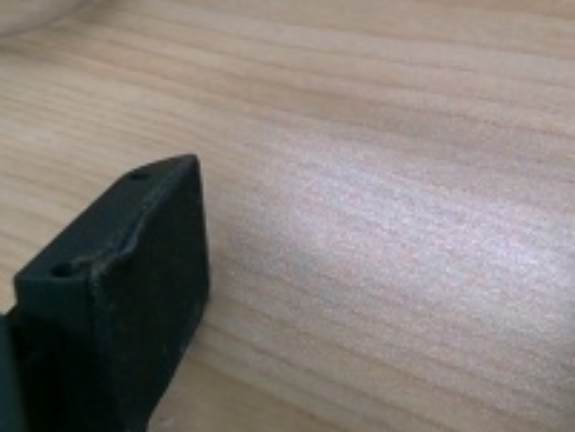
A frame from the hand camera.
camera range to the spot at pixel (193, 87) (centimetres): 13
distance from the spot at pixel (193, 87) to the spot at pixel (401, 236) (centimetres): 5
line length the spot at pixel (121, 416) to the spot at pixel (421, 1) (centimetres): 10
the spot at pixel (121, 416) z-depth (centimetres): 7
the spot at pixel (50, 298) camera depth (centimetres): 6
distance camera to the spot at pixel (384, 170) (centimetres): 11
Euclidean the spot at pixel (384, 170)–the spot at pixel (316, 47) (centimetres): 3
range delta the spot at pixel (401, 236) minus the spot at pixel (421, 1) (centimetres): -2
